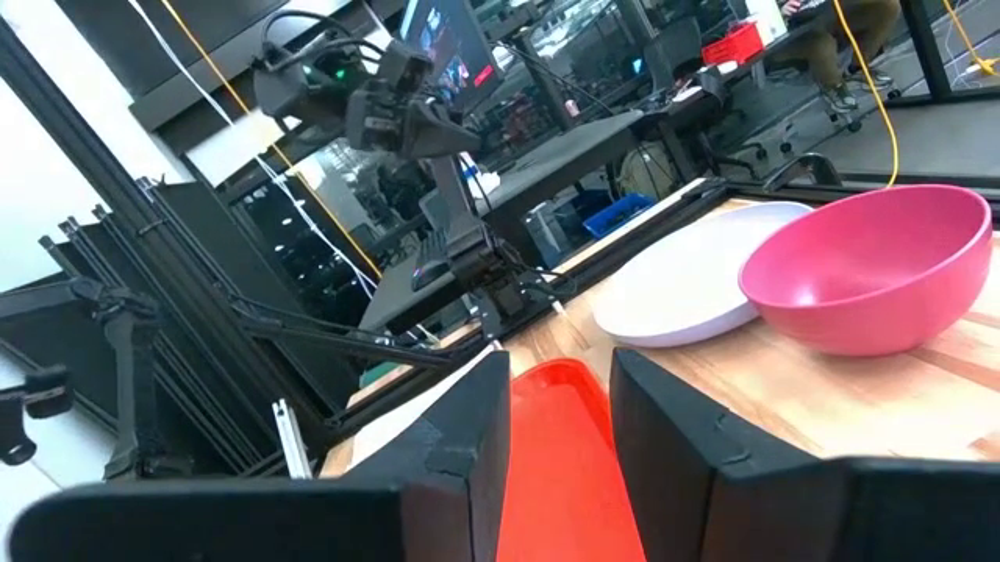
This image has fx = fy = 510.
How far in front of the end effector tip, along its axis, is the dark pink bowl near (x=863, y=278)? Approx. 10.7 inches.
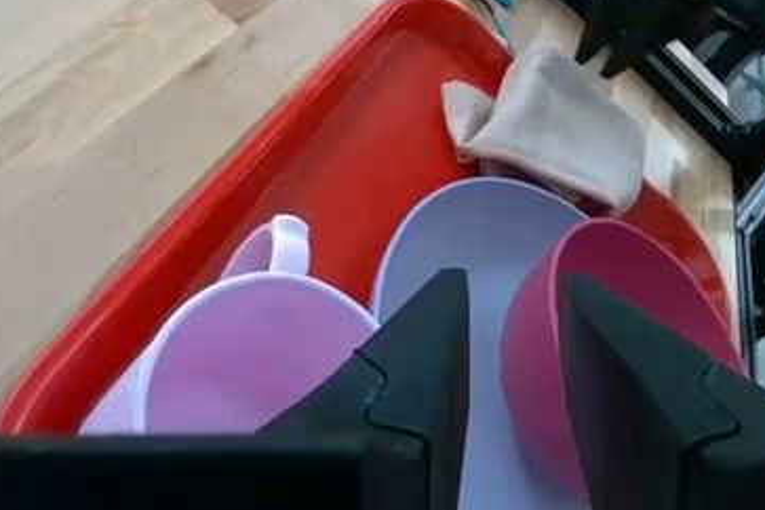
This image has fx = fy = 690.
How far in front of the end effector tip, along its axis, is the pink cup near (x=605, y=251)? Approx. 9.5 inches.
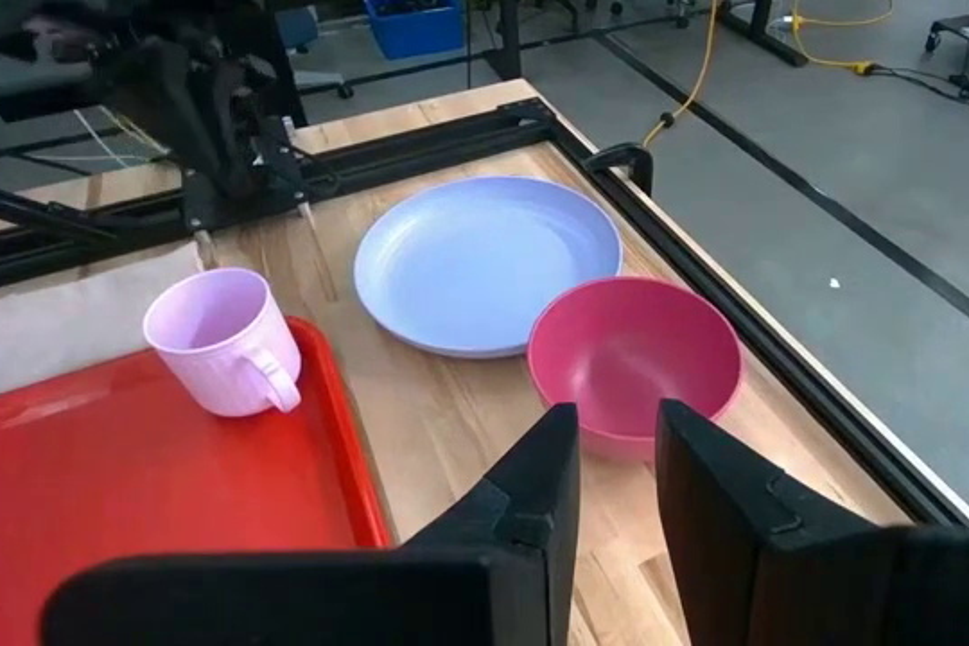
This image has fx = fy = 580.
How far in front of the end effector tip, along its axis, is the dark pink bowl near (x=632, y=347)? Approx. 13.3 inches.
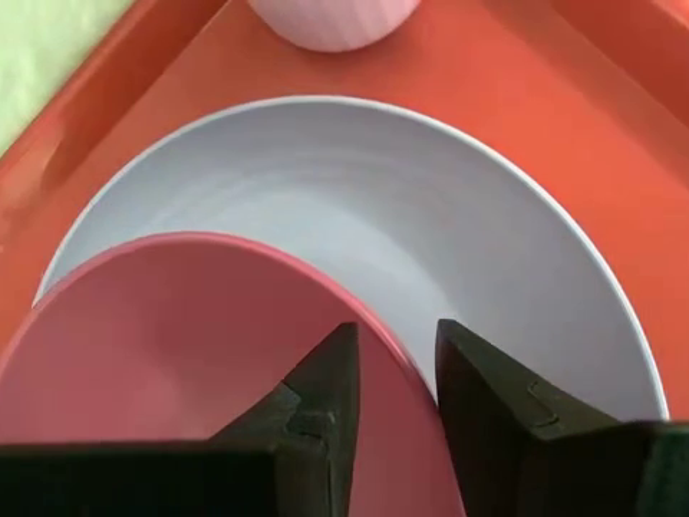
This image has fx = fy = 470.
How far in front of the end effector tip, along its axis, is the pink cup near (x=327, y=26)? Approx. 3.9 inches.
